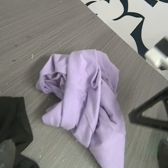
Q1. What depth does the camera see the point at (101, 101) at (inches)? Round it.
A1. 12 inches

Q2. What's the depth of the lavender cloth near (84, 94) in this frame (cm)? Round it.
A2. 31 centimeters

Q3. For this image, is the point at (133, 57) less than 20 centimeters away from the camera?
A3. no

